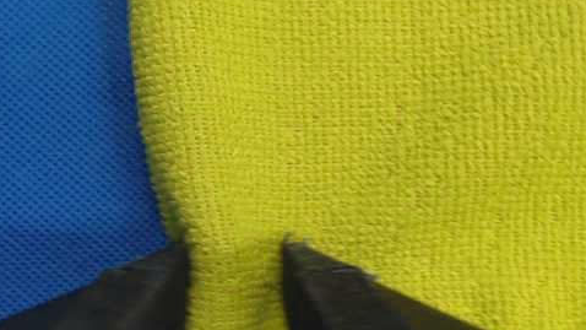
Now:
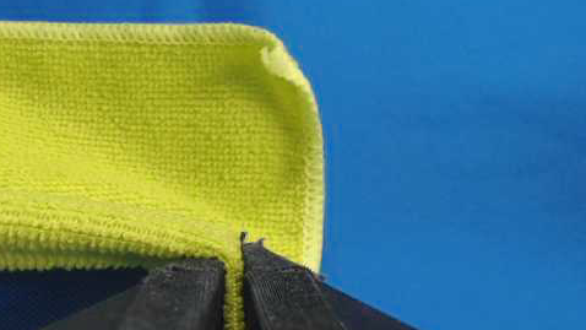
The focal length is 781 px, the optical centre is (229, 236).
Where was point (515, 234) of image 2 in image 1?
out of view
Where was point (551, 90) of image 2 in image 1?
out of view
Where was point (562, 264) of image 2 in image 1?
out of view
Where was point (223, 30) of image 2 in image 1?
out of view
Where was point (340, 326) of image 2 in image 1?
on the gripper
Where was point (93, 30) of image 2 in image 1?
out of view
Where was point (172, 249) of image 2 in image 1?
moved
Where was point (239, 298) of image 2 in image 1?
moved
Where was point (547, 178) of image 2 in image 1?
out of view
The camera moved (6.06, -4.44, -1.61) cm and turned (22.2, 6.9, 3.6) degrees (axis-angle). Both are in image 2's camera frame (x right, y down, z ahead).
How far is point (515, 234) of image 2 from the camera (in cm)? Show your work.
In image 1: out of view, so can't triangulate
Depth by eye ≈ 21.0 cm
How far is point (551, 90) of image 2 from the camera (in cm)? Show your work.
In image 1: out of view, so can't triangulate
Depth by eye ≈ 22.8 cm
